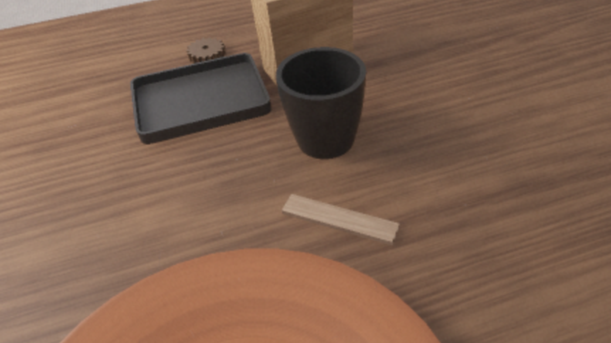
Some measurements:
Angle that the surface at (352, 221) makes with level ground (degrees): 1
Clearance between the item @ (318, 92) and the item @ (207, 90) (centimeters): 3.4
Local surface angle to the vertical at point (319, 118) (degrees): 5
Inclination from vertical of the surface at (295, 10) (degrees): 0
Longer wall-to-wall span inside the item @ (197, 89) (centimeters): 10.4
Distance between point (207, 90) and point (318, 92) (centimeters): 11.2
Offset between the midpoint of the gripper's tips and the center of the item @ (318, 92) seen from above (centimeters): 25.0
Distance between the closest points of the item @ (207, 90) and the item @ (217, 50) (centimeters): 1.0
